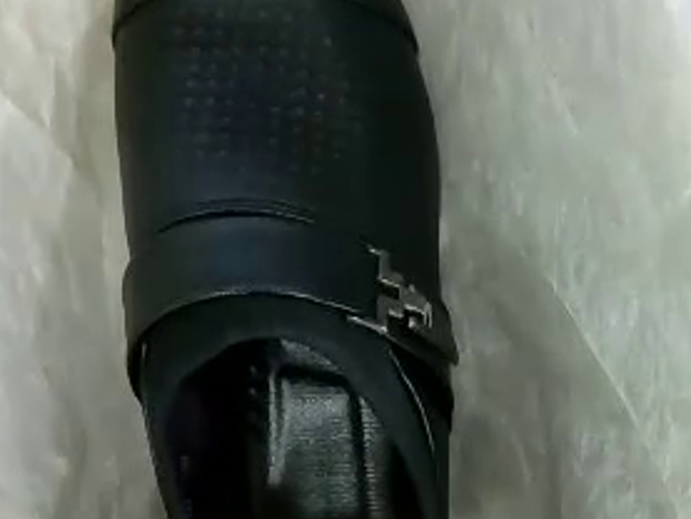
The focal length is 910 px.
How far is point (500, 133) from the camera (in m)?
0.237
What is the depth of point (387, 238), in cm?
22.6
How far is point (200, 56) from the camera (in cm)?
22.2
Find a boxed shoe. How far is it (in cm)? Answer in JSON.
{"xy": [283, 293], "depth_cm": 20.4}
